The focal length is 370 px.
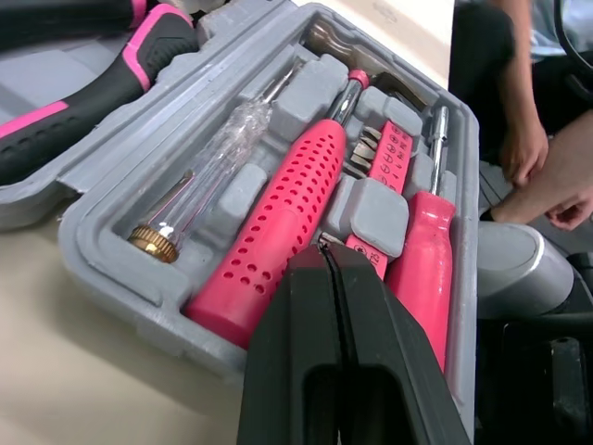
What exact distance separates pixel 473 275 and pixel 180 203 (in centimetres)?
10.6

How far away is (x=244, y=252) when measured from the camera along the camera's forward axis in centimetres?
10.5

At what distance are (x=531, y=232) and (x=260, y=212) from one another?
282 millimetres

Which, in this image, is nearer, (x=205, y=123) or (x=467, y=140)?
(x=205, y=123)

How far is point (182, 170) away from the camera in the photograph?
11.2 cm

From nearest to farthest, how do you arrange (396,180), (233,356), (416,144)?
(233,356) < (396,180) < (416,144)

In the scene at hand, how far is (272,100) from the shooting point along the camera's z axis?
14.9 centimetres

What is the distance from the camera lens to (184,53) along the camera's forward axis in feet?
0.45

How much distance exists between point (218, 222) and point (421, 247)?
0.245ft

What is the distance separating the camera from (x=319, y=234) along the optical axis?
0.420ft

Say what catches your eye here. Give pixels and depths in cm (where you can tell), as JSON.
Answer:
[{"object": "pink perforated handle", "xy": [277, 233], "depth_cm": 11.0}, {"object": "clear tester screwdriver", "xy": [208, 176]}, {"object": "pink-handled screwdriver", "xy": [422, 268], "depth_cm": 12.8}]

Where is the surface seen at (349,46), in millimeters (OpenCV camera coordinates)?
(30, -97, 198)

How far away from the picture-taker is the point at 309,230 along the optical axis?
0.12m

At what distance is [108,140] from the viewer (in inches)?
4.09

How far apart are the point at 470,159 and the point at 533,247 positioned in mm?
153

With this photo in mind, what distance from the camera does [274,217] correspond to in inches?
4.47

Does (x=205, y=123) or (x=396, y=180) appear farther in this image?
(x=396, y=180)

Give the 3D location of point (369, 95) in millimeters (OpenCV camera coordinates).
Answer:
(37, -65, 181)
